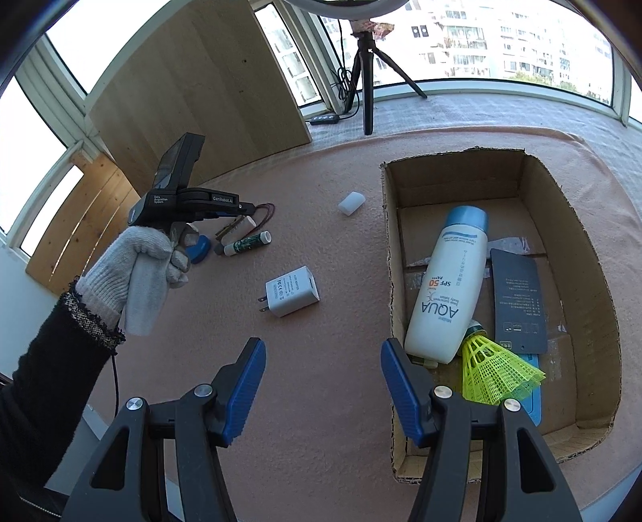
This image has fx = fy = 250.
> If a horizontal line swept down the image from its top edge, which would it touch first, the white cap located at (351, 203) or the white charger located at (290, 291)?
The white cap
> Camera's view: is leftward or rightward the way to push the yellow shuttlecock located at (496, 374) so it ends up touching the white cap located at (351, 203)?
Leftward
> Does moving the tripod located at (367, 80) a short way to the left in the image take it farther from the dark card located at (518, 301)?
Yes
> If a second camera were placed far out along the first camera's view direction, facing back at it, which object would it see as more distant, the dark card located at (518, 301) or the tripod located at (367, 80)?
The dark card
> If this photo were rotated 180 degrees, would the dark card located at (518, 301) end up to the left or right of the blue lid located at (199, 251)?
Left
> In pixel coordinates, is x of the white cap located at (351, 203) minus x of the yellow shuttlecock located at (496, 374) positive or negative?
Negative
